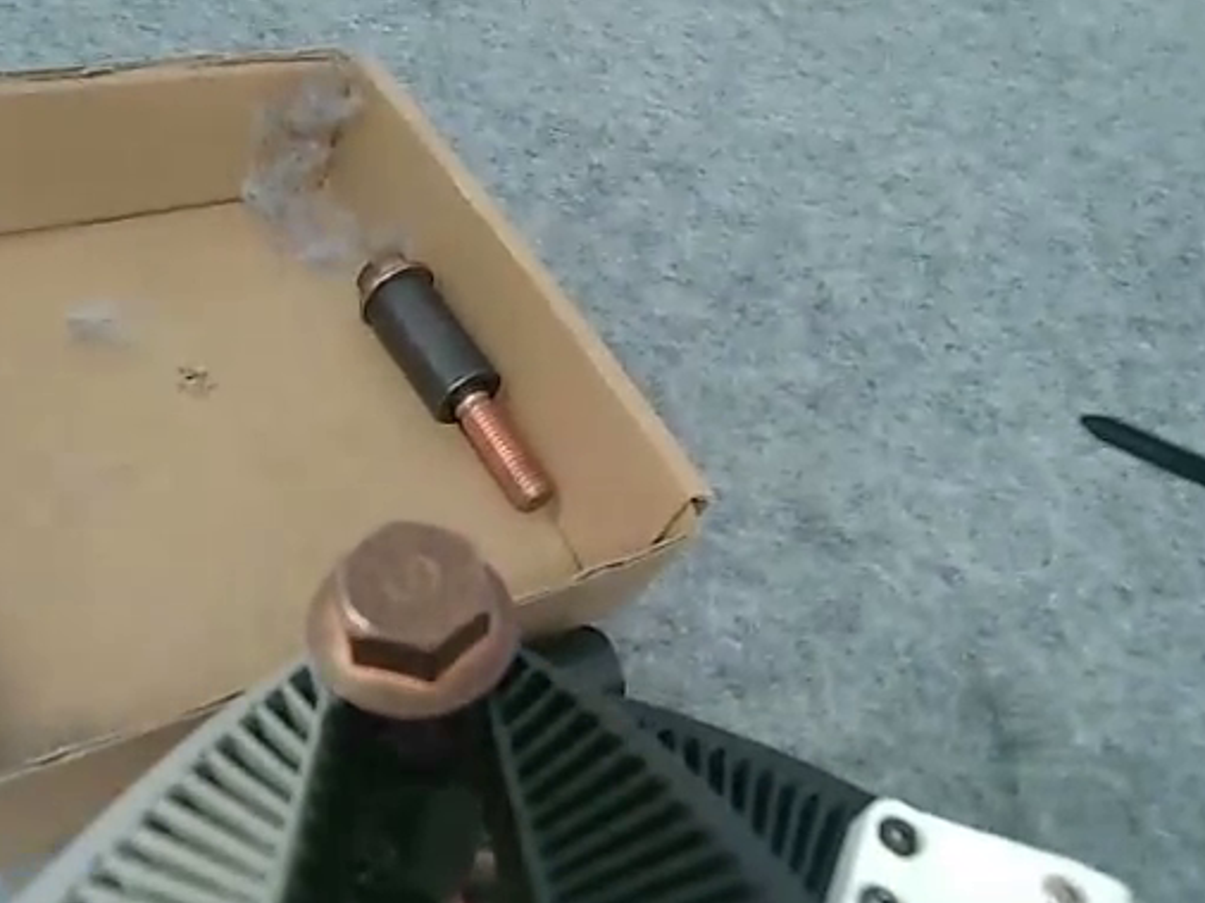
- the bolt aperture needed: 2.1 cm
